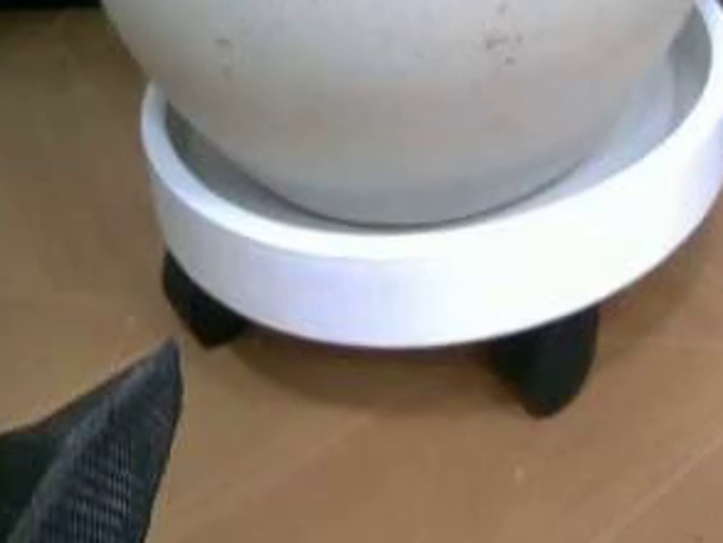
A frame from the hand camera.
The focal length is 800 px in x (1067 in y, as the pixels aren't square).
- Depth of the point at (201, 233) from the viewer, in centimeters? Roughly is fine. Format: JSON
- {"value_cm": 47}
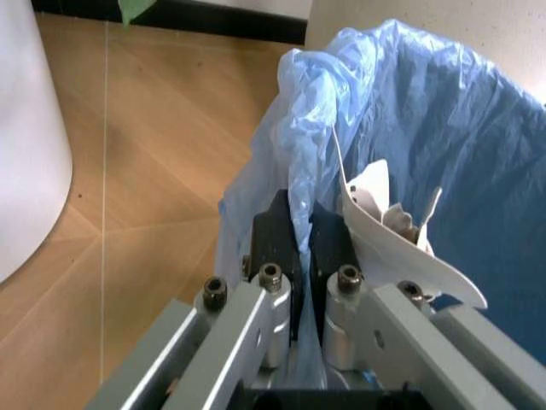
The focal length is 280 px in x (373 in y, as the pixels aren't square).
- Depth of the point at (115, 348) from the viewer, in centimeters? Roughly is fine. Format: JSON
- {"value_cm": 39}
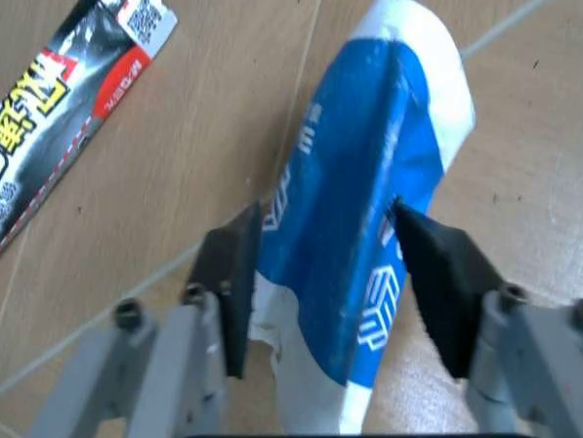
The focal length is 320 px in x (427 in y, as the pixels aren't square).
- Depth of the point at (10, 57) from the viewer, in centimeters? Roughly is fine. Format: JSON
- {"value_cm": 22}
